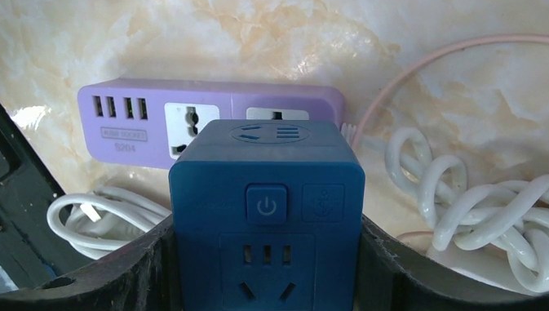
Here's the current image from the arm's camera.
I wonder if point (335,162) is further away from the camera than point (8,277). Reply YES or NO.
NO

Please tell me whether point (277,168) or point (460,79) is farther from the camera.
Point (460,79)

How far does the camera sit from point (147,94)?
0.202 metres

Next, the distance between point (8,277) and point (277,168).
0.369 metres

How far apart, point to point, are point (85,25) and point (147,94)?
0.079 metres

Tell me the distance from the viewpoint to point (85,25).
0.234 metres

